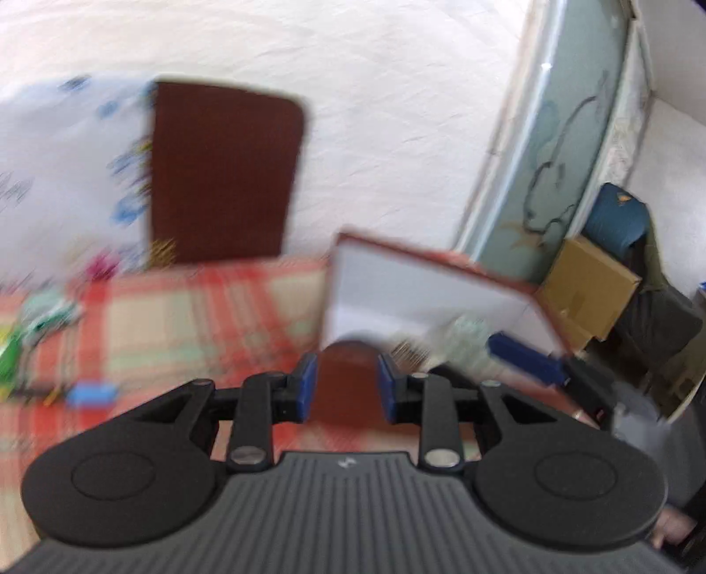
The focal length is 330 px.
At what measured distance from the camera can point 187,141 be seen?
310mm

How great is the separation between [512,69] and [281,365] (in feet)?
2.285

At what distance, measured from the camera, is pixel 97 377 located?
8.55 inches

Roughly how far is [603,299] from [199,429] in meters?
1.308

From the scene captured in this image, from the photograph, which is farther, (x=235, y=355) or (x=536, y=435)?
(x=235, y=355)

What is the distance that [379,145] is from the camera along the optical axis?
47.0 cm

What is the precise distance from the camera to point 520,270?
103.5 centimetres

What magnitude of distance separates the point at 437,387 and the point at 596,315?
125.9cm

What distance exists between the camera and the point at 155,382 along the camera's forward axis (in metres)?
0.238

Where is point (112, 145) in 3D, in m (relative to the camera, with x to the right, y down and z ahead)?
(-0.247, -0.149, 0.257)

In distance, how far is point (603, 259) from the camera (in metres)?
0.961

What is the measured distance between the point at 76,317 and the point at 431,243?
2.113 feet

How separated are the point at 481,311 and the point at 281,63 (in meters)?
0.396

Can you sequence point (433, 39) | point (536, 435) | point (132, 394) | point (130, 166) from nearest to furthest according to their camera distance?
point (536, 435)
point (132, 394)
point (130, 166)
point (433, 39)

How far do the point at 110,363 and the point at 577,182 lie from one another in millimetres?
1340

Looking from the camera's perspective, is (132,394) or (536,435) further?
(132,394)

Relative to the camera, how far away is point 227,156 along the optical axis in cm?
34.7

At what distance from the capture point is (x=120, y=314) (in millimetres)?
280

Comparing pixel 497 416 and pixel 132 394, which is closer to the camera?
pixel 497 416

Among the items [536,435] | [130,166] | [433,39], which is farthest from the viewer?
[433,39]

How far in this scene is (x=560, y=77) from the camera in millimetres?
584

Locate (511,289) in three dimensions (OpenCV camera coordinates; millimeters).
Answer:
(207, 3, 378)

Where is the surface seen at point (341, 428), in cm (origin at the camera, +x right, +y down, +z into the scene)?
(-0.5, 11.8, 25.8)
